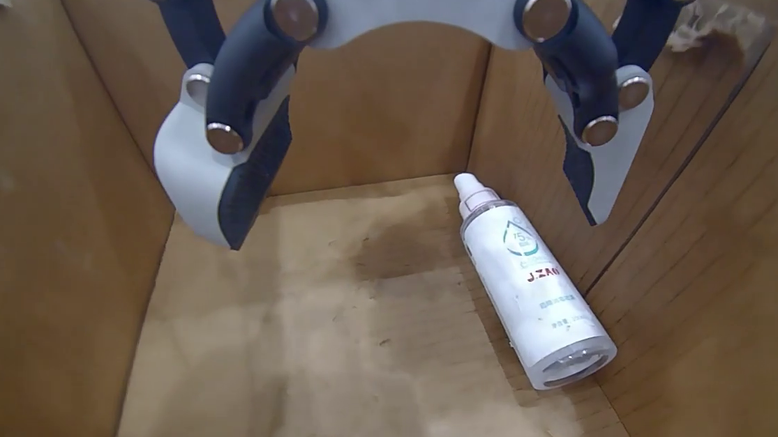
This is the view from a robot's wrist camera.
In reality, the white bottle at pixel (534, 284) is 0.038 meters wide.
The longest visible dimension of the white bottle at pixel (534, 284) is 0.137 meters.
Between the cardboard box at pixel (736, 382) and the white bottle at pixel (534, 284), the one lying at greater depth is the white bottle.
